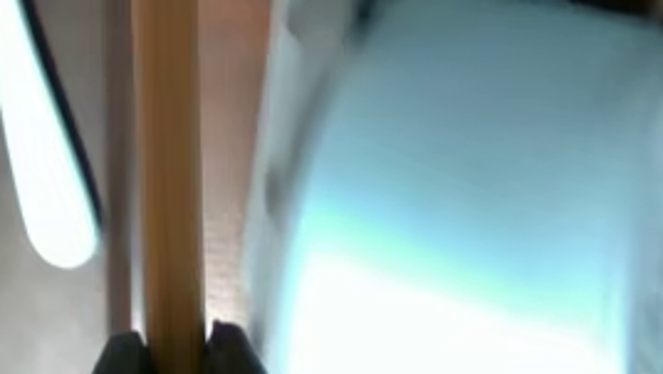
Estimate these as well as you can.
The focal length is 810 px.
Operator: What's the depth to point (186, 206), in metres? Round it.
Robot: 0.09 m
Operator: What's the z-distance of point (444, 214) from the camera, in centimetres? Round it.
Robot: 13 cm
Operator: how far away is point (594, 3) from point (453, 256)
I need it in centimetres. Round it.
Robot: 13 cm
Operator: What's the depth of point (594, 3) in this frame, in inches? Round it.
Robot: 9 in
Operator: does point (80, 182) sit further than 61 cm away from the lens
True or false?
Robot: false
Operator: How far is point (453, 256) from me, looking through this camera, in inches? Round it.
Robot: 5 in
